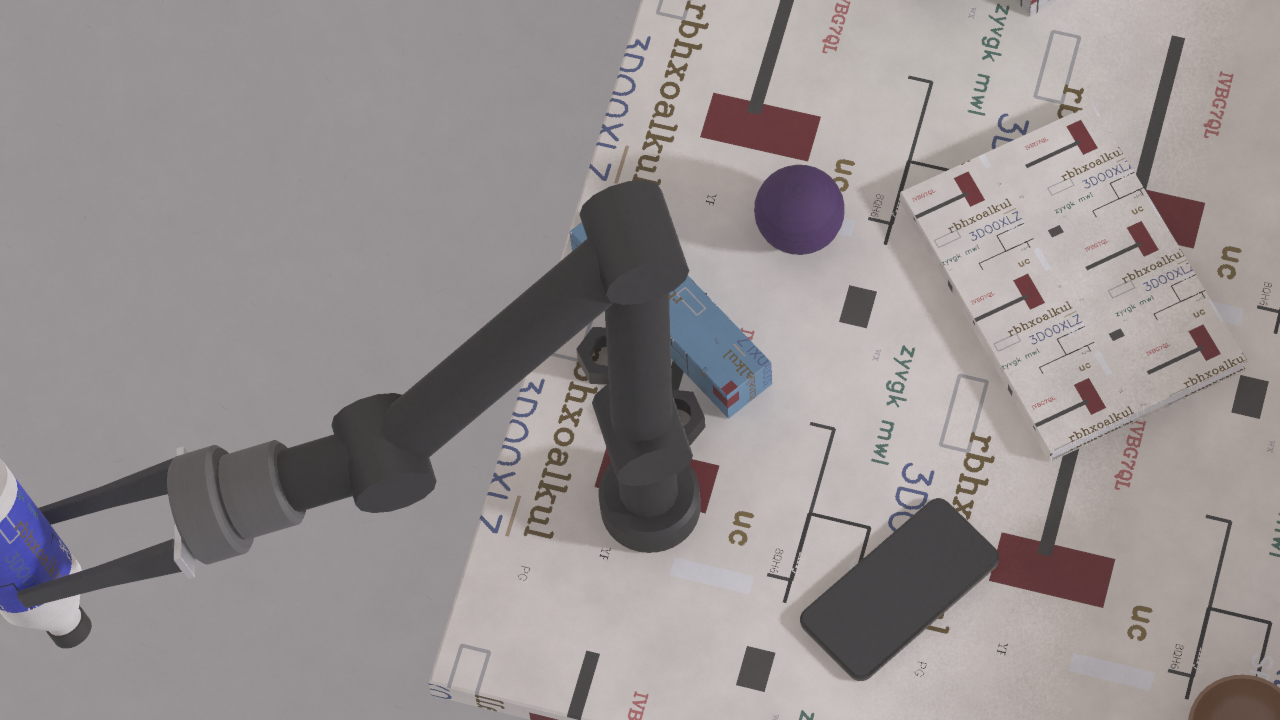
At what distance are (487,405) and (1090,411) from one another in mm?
565

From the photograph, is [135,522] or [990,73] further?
[135,522]

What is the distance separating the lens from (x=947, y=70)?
368.8 centimetres

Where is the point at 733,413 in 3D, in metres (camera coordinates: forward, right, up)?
(3.571, 0.071, -0.040)

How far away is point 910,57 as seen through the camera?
3694mm

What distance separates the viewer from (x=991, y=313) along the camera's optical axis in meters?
3.581

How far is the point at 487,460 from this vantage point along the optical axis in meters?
4.268

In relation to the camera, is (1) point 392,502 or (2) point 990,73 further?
(2) point 990,73

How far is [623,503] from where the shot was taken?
3.509m

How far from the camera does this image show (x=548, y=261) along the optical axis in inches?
171.18

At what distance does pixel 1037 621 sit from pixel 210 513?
2.141ft

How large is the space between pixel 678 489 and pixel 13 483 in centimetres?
53.4

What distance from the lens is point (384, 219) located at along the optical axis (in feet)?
14.348

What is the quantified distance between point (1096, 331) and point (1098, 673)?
0.269 metres

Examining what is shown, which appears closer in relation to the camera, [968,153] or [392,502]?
[392,502]

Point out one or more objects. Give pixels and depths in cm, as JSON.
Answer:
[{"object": "phone", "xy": [899, 589], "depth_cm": 350.1}, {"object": "ball", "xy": [799, 209], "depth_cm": 357.0}]

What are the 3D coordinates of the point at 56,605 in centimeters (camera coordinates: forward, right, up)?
(329.0, -40.6, -17.1)

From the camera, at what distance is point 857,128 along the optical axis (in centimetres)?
367.0
